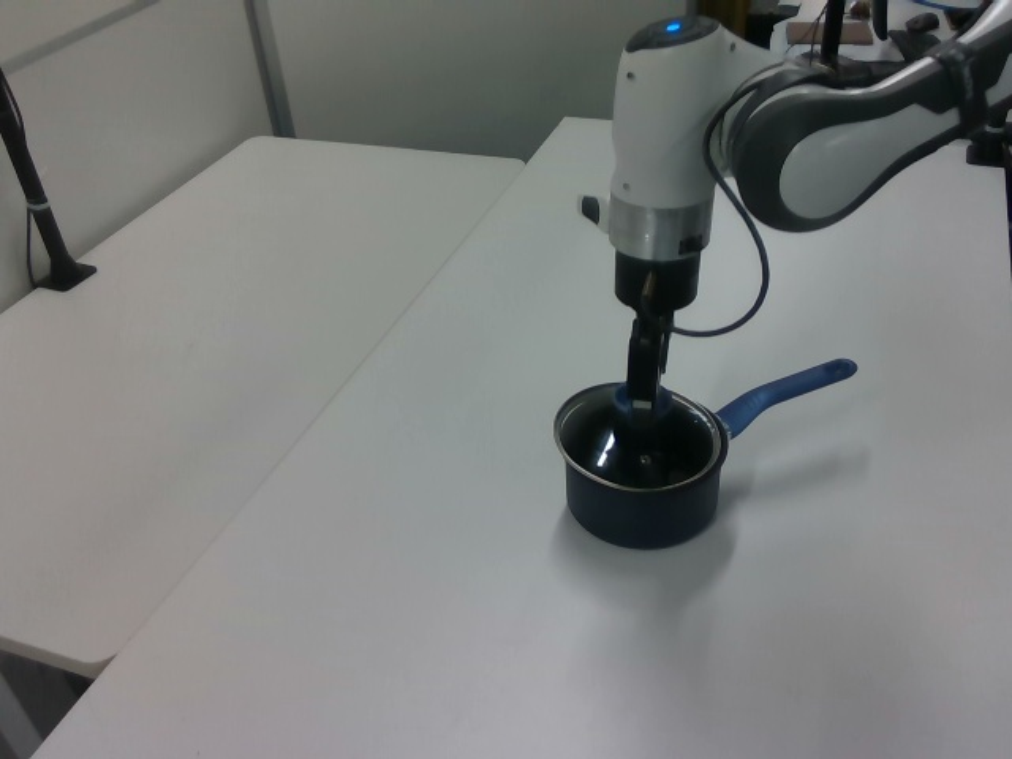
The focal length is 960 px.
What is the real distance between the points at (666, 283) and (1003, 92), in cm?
28.3
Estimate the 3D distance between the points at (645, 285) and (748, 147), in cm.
16.6
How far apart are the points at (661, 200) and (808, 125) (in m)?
0.139
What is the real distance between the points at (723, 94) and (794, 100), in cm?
7.6
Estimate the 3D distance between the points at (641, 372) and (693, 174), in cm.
17.3
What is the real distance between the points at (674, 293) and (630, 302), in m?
0.040
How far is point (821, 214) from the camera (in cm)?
69.3
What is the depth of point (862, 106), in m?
0.666
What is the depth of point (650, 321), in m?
0.842
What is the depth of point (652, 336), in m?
0.841
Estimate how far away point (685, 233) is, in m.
0.789
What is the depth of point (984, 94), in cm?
67.3
